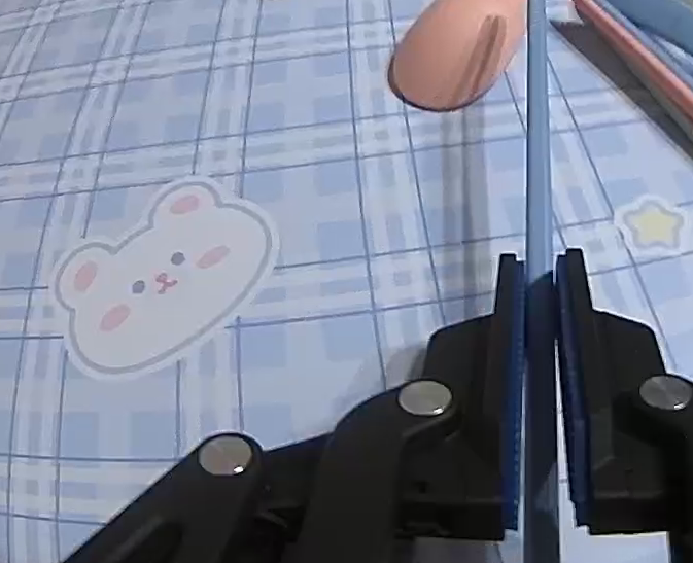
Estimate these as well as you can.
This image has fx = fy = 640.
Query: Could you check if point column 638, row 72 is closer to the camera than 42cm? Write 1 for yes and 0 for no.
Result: 1
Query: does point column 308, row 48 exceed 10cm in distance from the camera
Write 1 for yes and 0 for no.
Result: 1
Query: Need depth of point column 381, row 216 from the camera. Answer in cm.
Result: I'd estimate 17.4cm.
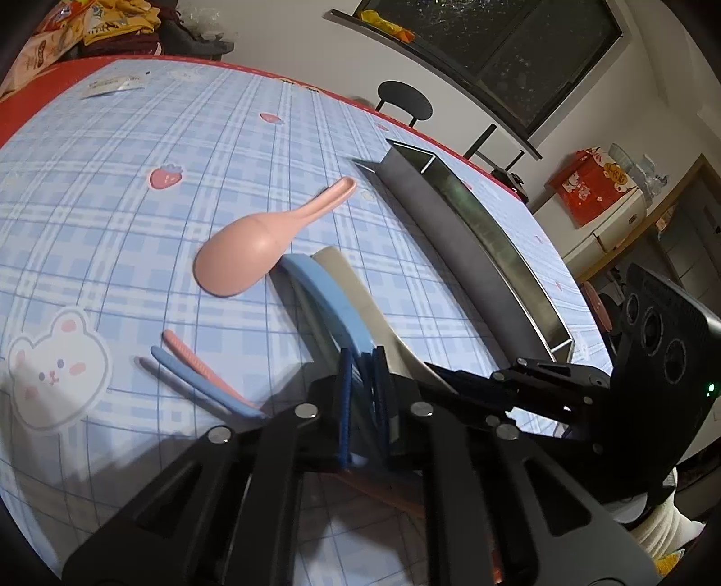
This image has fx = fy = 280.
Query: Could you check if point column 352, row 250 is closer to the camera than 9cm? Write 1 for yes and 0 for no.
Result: 0
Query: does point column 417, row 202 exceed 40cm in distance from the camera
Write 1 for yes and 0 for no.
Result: 0
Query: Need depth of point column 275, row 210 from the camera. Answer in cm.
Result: I'd estimate 17.9cm.
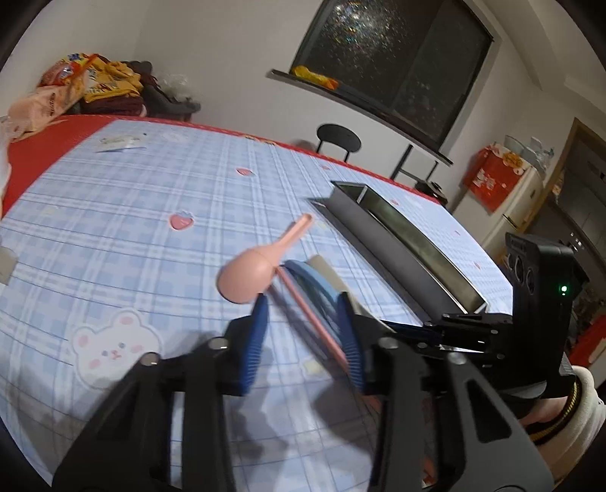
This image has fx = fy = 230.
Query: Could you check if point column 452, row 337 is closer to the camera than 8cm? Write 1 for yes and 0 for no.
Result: 0
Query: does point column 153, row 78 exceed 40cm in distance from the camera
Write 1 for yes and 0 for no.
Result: 1
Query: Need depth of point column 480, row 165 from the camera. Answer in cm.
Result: I'd estimate 156.1cm.
